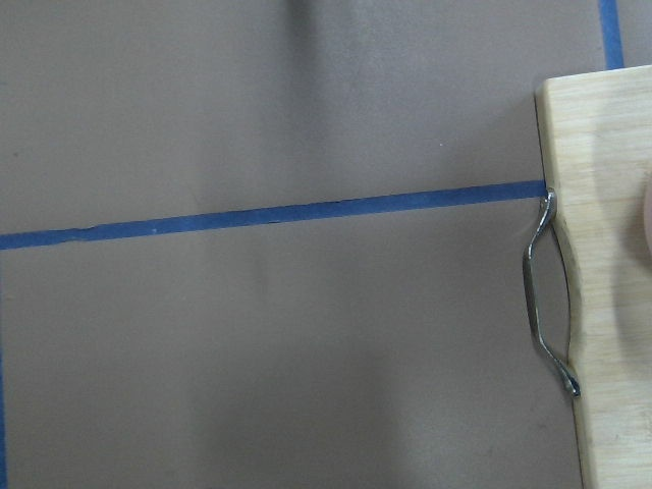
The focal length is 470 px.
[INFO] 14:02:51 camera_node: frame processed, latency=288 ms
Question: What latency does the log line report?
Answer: The log line reports a latency of 288 ms.

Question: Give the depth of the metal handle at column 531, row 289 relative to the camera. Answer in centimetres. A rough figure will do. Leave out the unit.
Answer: 28

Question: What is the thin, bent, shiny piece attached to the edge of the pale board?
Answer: It is a metal handle.

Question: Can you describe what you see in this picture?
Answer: I see a grey-brown surface marked with strips of blue tape, with a light wooden board with a metal handle on the right and a sliver of something pinkish at the far right edge.

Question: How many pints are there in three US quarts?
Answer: There are six US pints in three US quarts.

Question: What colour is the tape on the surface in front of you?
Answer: The tape is blue.

